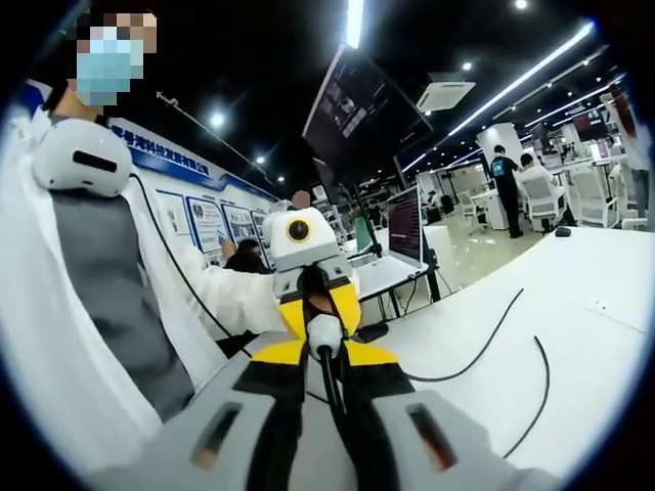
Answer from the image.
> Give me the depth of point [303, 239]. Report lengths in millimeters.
232 mm
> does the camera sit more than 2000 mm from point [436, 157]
yes
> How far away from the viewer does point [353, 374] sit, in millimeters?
79 mm
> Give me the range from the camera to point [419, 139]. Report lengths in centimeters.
49.3 cm
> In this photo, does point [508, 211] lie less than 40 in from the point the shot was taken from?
no
